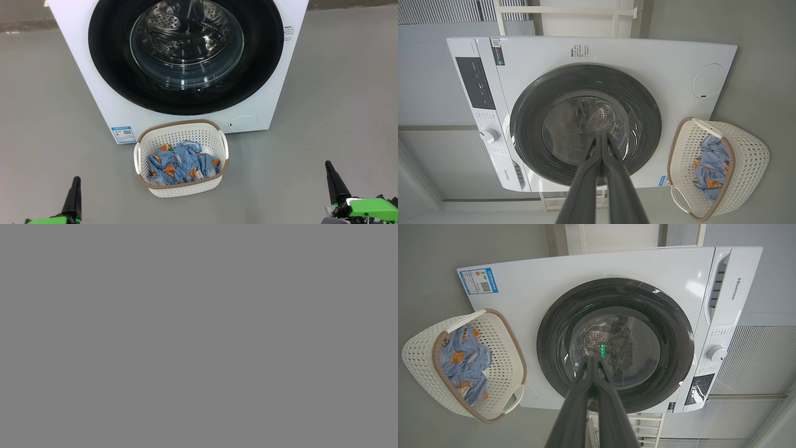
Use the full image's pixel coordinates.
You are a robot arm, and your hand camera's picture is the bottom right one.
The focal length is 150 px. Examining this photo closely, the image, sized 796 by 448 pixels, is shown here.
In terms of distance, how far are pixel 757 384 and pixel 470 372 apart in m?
2.175

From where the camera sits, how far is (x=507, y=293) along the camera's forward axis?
42.2 centimetres

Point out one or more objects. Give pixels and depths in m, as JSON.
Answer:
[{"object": "door", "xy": [615, 292], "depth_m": 0.372}, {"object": "knob", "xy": [716, 352], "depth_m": 0.444}]

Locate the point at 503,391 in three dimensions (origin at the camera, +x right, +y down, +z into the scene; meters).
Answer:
(-0.298, 0.192, 0.488)

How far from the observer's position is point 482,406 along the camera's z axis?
437 millimetres

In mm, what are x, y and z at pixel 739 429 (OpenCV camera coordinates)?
(1655, 1121, 1669)

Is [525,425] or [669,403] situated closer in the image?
[669,403]

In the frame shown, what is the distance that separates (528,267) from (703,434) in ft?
8.012

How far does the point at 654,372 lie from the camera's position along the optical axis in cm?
49.5

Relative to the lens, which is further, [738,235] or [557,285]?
[738,235]

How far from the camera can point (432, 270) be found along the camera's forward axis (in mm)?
364

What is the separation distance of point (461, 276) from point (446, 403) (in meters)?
0.335

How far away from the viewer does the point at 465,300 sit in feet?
1.491

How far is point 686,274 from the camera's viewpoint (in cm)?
35.5

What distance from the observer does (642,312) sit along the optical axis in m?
0.407

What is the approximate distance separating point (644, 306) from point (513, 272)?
0.349 m

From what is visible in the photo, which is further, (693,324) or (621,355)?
(621,355)

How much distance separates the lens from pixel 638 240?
975 mm
